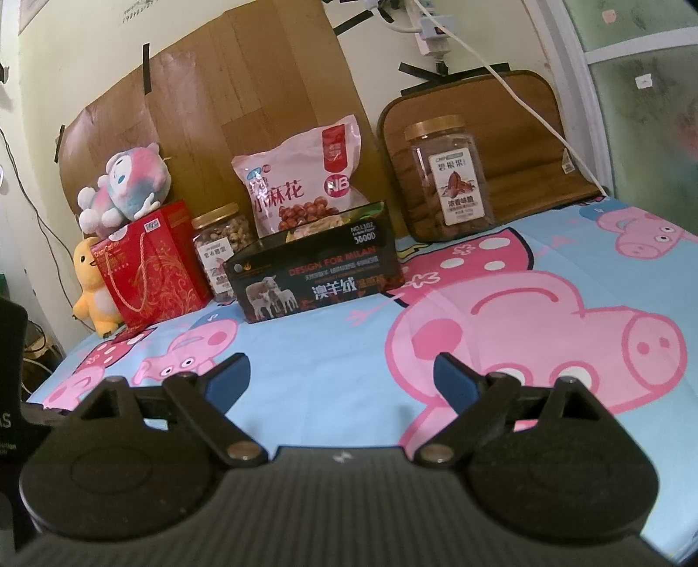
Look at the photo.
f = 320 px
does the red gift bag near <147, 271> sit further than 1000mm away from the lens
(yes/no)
no
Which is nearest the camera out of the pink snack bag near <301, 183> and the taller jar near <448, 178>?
the taller jar
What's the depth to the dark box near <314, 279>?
about 357mm
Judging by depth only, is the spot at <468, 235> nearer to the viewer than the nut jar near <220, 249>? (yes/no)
yes
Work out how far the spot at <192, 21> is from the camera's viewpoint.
about 450mm
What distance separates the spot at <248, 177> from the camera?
about 534mm
